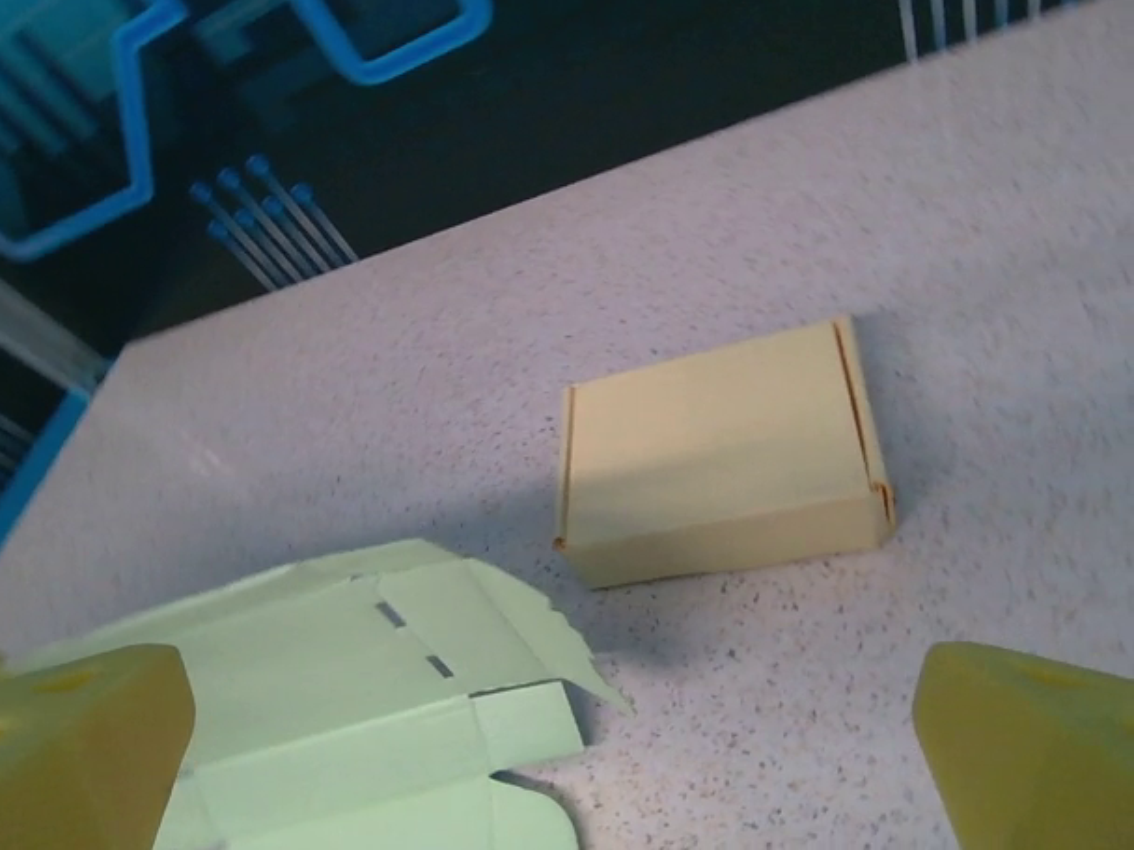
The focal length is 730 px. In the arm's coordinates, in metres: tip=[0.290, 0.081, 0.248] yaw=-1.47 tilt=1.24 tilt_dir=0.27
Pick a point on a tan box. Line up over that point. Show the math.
Tan box: pixel (730, 457)
Going straight down, the gripper lands: below the picture
Error right in the picture ≈ 0.001 m
Error up in the picture ≈ 0.175 m
Picture right, in the arm's axes = (cos(yaw), sin(yaw)) = (cos(-1.47), sin(-1.47)) = (0.101, -0.995)
Picture up, in the arm's axes = (-sin(yaw), cos(yaw)) = (0.995, 0.101)
Move = error right × picture right + error up × picture up = 0.001 × (0.101, -0.995) + 0.175 × (0.995, 0.101) = (0.174, 0.017) m
New position = tip + move = (0.290, 0.081) + (0.174, 0.017) = (0.464, 0.098) m
Length of the move = √(0.174² + 0.017²) = 0.175 m
Lined up to begin with (within 0.02 m)? 0.175 ≥ 0.02, so no
